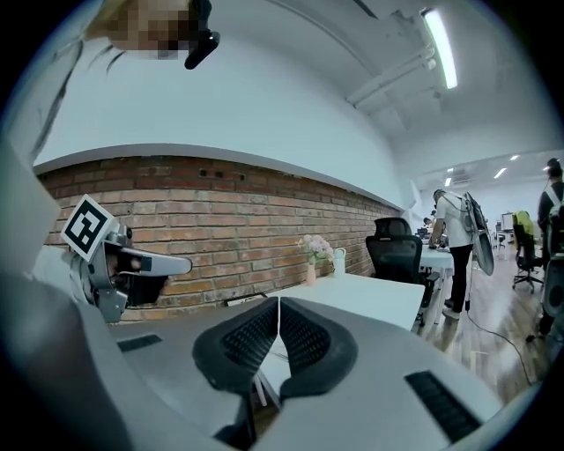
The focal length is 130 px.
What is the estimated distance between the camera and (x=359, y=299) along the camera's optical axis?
49.1 cm

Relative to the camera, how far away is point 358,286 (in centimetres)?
62.4

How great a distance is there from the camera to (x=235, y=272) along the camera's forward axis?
59.7cm

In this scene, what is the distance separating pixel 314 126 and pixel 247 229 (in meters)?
0.82

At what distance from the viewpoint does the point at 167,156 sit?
46.2 cm

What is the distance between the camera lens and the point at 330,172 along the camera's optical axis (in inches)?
31.55

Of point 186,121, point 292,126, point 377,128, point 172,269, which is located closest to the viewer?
point 172,269

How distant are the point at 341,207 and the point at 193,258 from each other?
107.9cm

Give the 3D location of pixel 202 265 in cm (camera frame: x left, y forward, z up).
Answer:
(34.7, 52.5, -16.2)

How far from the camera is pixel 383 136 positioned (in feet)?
6.11

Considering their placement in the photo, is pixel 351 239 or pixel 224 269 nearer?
pixel 224 269

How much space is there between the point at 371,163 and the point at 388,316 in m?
1.49

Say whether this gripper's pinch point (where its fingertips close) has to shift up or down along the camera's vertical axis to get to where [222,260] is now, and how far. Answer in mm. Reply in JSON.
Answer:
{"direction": "down", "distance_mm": 91}

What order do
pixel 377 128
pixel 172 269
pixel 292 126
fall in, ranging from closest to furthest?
pixel 172 269
pixel 292 126
pixel 377 128

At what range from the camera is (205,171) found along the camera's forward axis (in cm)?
55.6

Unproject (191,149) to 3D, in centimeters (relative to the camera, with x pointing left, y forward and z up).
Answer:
(36.7, 43.7, 32.6)

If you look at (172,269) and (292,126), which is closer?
(172,269)

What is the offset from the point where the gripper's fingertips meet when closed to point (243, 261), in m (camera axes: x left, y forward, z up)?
(0.175, 0.516, -0.104)

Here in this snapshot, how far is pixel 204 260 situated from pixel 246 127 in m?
0.64

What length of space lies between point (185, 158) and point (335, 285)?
1.01 metres

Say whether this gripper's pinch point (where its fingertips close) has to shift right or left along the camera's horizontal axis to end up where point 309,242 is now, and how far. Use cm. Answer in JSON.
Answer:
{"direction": "right", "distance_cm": 15.5}

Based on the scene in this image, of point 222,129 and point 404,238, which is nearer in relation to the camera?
point 222,129

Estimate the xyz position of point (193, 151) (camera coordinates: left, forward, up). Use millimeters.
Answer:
(372, 458, 326)

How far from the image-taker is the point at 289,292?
0.67m

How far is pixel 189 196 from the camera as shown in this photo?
1.699 feet

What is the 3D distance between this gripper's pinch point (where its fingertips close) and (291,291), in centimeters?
64.1

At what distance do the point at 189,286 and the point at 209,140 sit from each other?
623 mm
